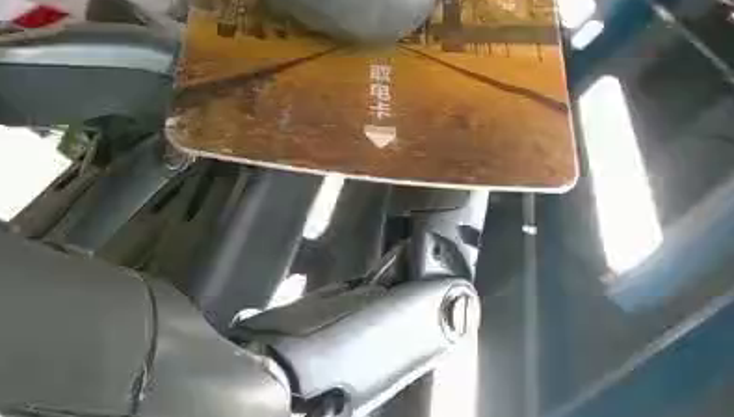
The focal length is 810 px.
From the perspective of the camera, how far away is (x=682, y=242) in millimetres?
2369

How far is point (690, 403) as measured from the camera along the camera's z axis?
2.34 meters

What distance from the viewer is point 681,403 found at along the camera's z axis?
7.700ft

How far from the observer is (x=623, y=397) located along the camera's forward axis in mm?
2369

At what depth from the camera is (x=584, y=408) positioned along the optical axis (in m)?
2.42
